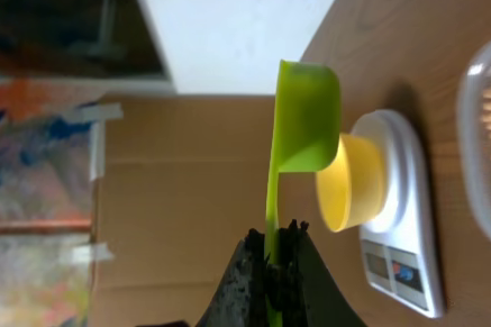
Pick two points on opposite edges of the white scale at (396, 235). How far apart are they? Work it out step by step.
Actual size ~ 21.7 cm
Opposite edges: (380, 110), (406, 305)
Size in pixels = sqrt((406 - 380)**2 + (305 - 110)**2) = 197 px
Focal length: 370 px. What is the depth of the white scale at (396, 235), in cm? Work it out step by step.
Depth = focal length * actual size / size in pixels = 370 * 21.7 / 197 = 40.8 cm
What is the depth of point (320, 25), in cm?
76.1
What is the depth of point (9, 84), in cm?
118.4
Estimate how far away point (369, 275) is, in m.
0.49
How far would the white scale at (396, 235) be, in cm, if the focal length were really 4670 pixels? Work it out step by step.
Depth = focal length * actual size / size in pixels = 4670 * 21.7 / 197 = 514.4 cm
